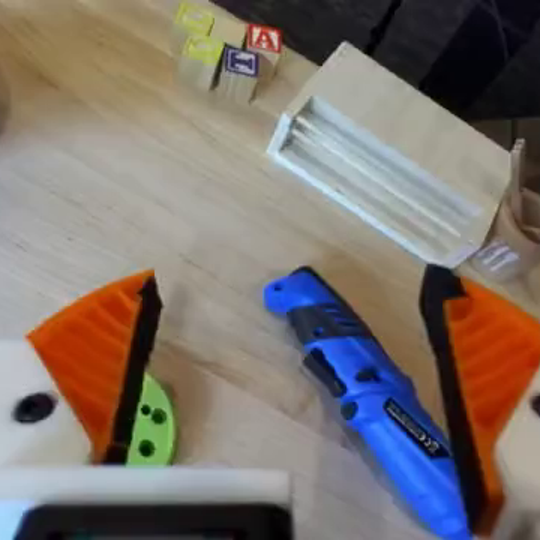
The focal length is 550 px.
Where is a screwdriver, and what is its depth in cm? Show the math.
Pixel: (372, 393)
Endpoints: (348, 426), (411, 381)
Size in the image = sqrt((411 - 348)^2 + (426 - 381)^2) = 77 px
True size ≈ 5.1 cm
Depth = focal length * true size / size in the image = 550 * 5.1 / 77 = 36.4 cm
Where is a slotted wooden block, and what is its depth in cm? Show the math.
Pixel: (396, 158)
Endpoints: (299, 94), (491, 222)
Size in the image = sqrt((491 - 299)^2 + (222 - 94)^2) = 231 px
True size ≈ 18.4 cm
Depth = focal length * true size / size in the image = 550 * 18.4 / 231 = 43.8 cm
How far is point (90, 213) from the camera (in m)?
0.398
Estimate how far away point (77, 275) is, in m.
0.374
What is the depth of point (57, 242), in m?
0.380
